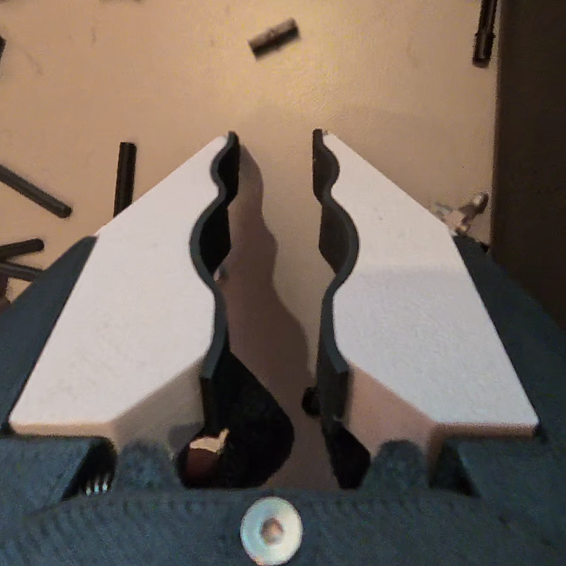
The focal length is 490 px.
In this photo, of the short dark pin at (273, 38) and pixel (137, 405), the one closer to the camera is pixel (137, 405).
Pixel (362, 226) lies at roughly 96 mm from the camera.
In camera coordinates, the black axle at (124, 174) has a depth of 153 mm.
